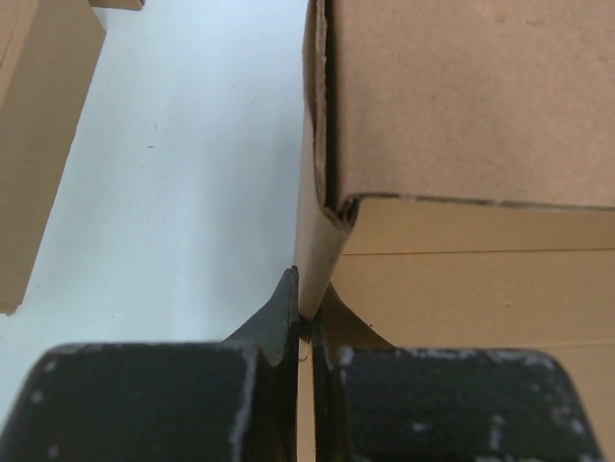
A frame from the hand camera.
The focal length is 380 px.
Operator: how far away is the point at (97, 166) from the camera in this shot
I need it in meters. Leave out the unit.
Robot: 0.232
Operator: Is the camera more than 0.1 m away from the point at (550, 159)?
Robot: no
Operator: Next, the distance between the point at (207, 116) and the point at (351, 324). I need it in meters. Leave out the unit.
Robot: 0.201
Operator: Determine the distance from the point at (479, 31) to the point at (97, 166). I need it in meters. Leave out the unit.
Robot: 0.231
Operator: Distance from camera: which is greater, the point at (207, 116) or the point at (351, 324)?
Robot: point at (207, 116)
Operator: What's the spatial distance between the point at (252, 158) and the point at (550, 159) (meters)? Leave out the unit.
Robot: 0.200
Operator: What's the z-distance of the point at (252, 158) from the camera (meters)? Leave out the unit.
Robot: 0.244
